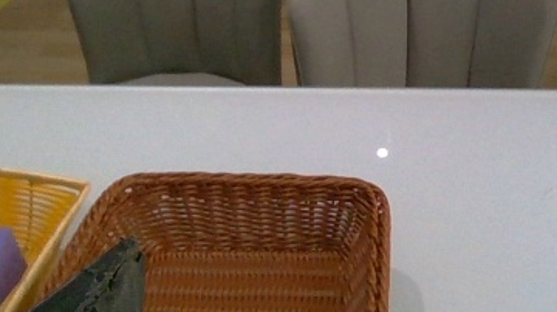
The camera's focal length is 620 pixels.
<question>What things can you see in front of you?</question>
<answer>A brown wicker basket, part of a yellow basket with something purple in it, a white table, grey chairs, a bit of floor and a dark object at the lower left.</answer>
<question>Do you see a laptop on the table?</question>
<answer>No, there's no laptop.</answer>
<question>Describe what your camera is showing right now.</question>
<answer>A brown woven basket sits on a white table beside part of a yellow one, with upholstered chairs on the far side and a dark shape poking in at the bottom left.</answer>
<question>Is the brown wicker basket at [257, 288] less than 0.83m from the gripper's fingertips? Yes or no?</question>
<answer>yes</answer>
